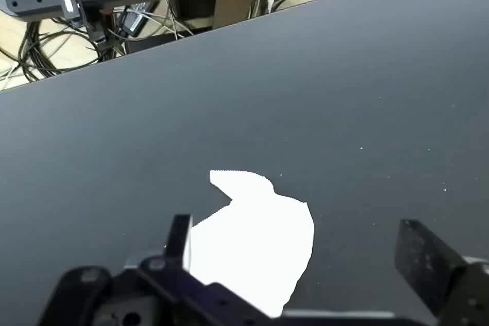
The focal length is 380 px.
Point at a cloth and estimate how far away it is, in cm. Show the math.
Pixel: (254, 242)
Edges: (208, 217), (307, 266)
Size in pixels = √((307 - 208)² + (266 - 217)²) = 110 px
Real size ≈ 16.7 cm
Distance = focal length × real size / size in pixels = 380 × 16.7 / 110 = 57.7 cm
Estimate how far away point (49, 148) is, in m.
0.52
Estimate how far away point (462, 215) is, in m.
0.57
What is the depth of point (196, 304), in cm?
9.0
